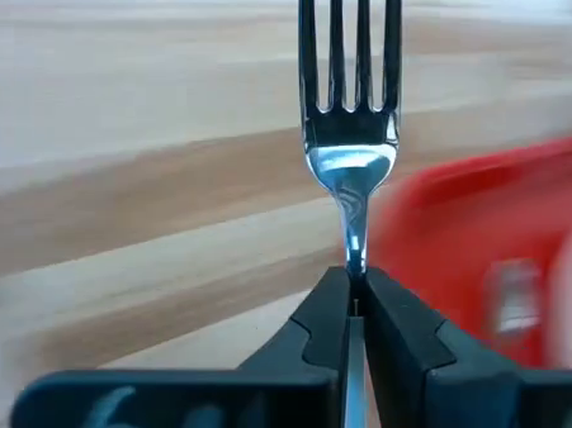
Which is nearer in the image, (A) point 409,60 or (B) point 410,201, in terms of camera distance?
(B) point 410,201

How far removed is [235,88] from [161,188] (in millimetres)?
73

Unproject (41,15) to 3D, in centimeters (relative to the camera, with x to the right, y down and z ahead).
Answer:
(-11.7, -9.5, 20.7)

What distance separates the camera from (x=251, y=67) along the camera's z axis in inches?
9.52

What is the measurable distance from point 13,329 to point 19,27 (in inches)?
5.44

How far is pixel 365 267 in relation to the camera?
0.103 metres

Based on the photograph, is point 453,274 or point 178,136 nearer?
point 178,136

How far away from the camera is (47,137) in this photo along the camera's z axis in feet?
0.629

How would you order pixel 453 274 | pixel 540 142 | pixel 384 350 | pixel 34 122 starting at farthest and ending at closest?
pixel 540 142 > pixel 453 274 > pixel 34 122 > pixel 384 350

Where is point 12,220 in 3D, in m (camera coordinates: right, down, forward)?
(-0.112, 0.003, 0.178)

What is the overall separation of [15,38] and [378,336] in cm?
21.3

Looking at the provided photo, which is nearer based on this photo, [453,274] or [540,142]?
[453,274]

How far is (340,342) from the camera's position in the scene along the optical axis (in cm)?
6.5

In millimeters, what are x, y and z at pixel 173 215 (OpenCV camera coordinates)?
(-53, 1, 202)

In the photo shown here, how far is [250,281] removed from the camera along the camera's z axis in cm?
20.6

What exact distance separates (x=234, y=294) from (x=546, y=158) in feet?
0.828

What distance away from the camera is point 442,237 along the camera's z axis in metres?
0.252

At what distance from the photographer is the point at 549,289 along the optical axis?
27.4cm

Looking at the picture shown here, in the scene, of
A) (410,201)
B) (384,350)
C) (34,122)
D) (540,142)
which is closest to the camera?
(384,350)

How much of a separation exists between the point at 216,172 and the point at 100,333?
0.091m

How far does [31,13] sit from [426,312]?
0.746ft

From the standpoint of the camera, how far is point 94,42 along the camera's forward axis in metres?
0.212

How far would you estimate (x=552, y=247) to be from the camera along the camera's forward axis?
0.289m
